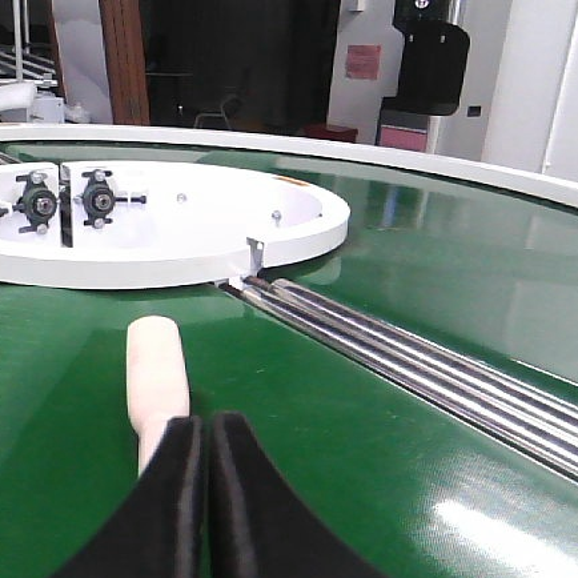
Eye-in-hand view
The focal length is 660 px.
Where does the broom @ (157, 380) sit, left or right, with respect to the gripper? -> left
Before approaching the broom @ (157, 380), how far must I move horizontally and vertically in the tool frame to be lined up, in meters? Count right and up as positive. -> -0.026, -0.122
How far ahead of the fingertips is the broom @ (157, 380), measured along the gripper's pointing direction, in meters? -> 0.260
